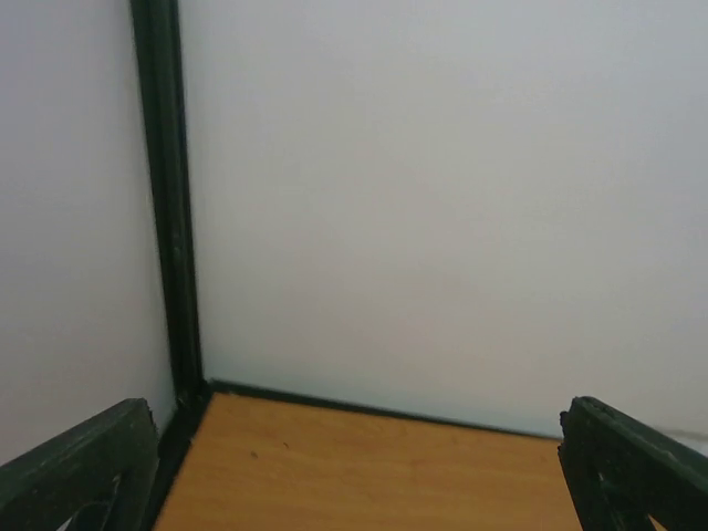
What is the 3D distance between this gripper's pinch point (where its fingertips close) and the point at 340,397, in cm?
48.4

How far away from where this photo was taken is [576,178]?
1.275 feet

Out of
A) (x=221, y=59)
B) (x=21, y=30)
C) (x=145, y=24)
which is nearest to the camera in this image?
(x=21, y=30)

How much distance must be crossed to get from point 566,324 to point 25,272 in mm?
489

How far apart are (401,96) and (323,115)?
70mm

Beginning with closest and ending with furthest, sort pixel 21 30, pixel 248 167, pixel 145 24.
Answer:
pixel 21 30 → pixel 145 24 → pixel 248 167

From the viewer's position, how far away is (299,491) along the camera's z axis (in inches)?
17.00

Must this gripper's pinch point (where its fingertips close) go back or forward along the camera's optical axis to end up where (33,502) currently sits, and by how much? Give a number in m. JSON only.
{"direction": "back", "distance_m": 0.033}

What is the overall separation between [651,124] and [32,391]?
52.0 centimetres

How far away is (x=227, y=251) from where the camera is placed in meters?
0.469

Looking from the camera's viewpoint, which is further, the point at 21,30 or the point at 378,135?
the point at 378,135

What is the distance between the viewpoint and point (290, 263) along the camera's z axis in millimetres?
467

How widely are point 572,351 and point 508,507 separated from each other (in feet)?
0.595

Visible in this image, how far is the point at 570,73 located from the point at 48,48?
375mm

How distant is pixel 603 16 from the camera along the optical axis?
1.067 feet

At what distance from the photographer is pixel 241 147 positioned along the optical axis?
40.9 centimetres

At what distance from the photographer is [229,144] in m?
0.408

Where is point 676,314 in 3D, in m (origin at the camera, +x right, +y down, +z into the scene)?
(0.342, 0.050, 0.448)

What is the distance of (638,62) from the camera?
1.108 ft

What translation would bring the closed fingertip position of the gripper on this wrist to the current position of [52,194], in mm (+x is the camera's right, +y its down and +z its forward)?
(-201, -84, 192)

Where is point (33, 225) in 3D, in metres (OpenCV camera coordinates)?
(-0.203, -0.027, 0.275)

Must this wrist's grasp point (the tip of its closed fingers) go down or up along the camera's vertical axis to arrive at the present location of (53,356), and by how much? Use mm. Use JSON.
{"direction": "down", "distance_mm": 31}

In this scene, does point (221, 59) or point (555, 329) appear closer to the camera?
point (221, 59)

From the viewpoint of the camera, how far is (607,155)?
37.5cm

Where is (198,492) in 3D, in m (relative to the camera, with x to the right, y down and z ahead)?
(-0.148, 0.220, 0.418)

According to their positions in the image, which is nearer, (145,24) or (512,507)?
(145,24)

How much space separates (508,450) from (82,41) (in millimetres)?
565
